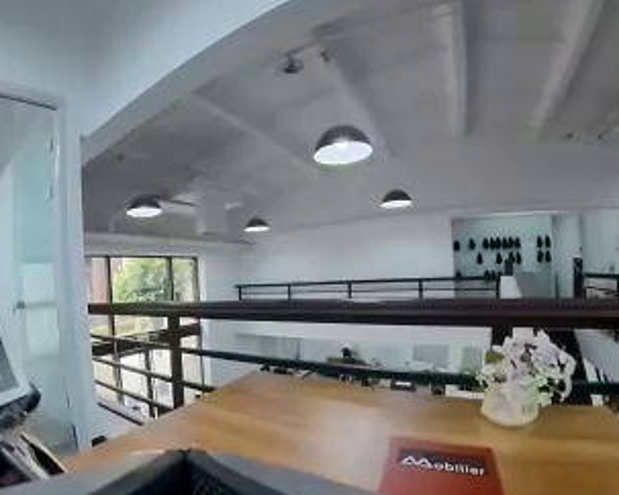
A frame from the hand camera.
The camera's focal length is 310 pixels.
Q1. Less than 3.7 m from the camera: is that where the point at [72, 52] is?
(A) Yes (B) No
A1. A

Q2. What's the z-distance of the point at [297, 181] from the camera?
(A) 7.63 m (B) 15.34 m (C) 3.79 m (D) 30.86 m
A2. A

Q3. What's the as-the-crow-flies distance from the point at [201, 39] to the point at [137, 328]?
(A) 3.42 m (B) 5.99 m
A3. B

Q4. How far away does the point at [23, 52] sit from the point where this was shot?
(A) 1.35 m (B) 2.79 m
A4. A

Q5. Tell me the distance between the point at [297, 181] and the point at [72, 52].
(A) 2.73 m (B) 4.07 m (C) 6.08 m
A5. C

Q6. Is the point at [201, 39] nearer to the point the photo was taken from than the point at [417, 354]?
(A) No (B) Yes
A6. B

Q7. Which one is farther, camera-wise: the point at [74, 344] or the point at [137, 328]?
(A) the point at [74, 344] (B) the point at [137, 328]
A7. B

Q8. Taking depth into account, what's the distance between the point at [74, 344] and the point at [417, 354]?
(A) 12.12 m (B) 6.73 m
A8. B

